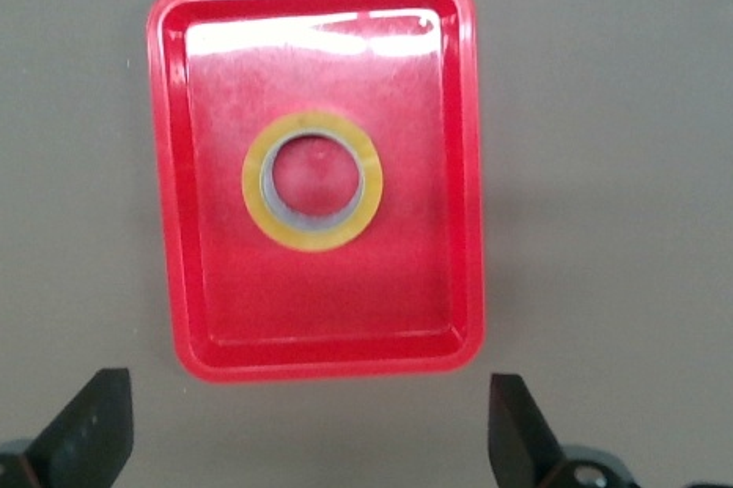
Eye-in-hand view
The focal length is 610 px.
What is the depth value of the glossy red tray at <315, 101>?
Answer: 52.3 cm
What's the grasp width for the tape at <298, 230>?
Answer: 11.1 cm
